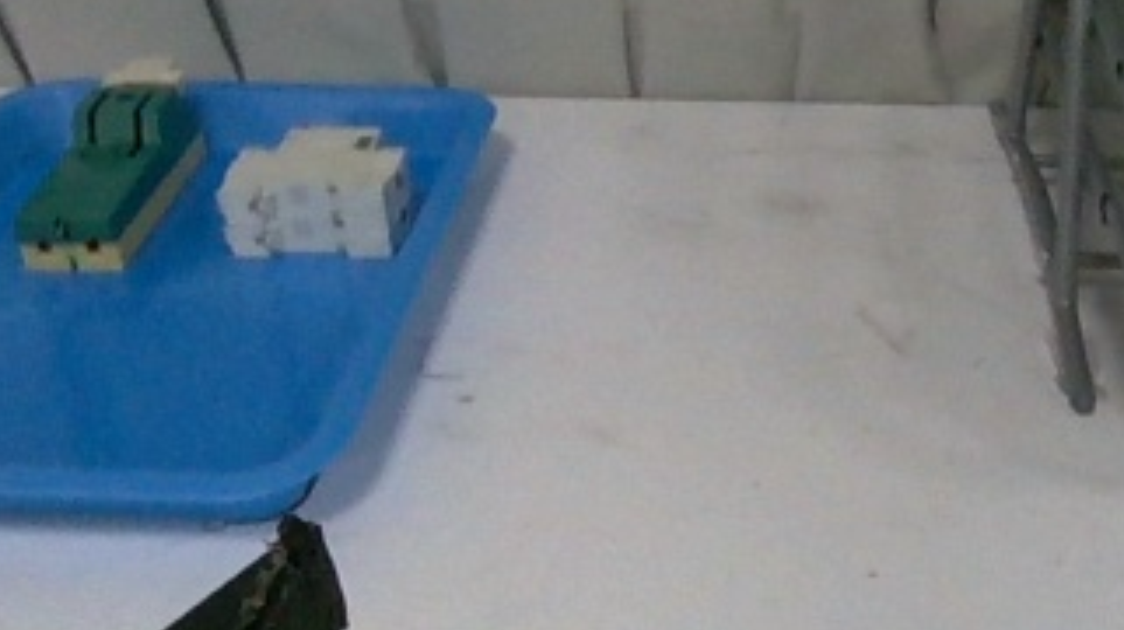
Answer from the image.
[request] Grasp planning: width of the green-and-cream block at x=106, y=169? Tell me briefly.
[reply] roughly 2.1 inches
